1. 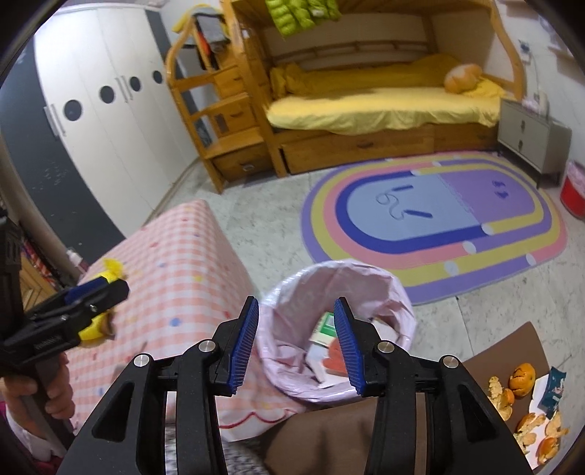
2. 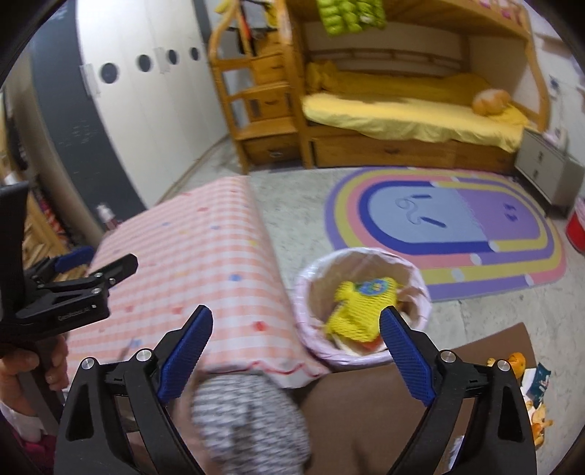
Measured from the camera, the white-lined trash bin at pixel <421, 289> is 39.3 centimetres away.
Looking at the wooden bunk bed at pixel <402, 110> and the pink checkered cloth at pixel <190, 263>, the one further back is the wooden bunk bed.
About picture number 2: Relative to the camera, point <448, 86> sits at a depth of 142.3 centimetres.
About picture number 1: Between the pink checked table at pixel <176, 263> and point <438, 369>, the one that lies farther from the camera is the pink checked table at pixel <176, 263>.
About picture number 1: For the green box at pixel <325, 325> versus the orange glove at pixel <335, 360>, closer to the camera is the orange glove.
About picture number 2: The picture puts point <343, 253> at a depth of 50.0 centimetres.
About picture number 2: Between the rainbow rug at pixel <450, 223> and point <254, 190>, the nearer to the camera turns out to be the rainbow rug at pixel <450, 223>.
